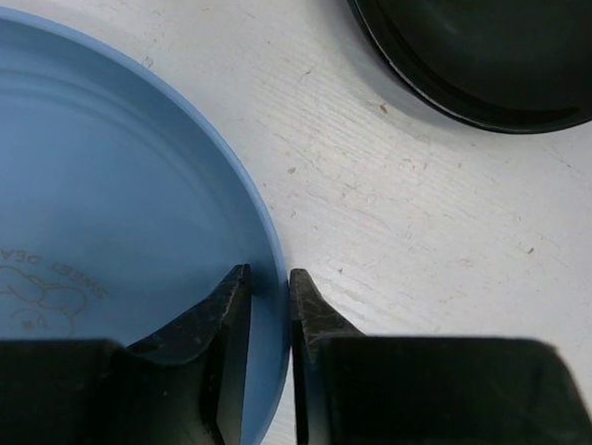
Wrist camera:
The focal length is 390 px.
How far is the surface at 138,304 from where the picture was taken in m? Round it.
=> 0.15 m.
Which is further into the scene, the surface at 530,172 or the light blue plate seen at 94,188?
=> The surface at 530,172.
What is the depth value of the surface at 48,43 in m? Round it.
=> 0.12 m.
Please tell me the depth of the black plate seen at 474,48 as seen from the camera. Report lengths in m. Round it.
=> 0.15 m.
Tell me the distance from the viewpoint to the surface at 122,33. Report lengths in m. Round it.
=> 0.13 m.
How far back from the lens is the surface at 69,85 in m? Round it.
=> 0.13 m.
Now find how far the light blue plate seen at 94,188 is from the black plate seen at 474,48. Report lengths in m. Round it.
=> 0.15 m.
